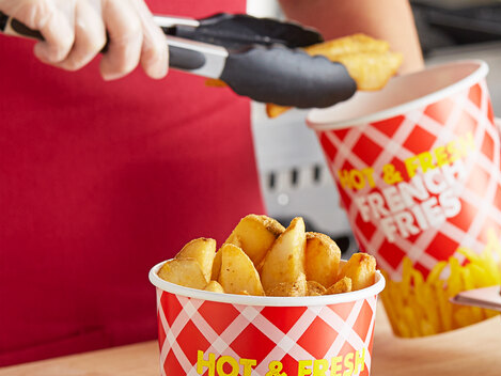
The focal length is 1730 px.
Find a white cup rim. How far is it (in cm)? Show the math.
Location: (266, 299)
Opposite edges: (151, 282), (377, 293)
Size in the image = √((377 - 151)² + (293 - 282)²) = 226 px
Actual size ≈ 11.1 cm
Distance from the camera = focal length · actual size / size in the image = 1730 · 11.1 / 226 = 85.0 cm
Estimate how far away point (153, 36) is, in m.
1.167
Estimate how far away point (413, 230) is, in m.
1.220
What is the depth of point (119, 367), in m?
1.236
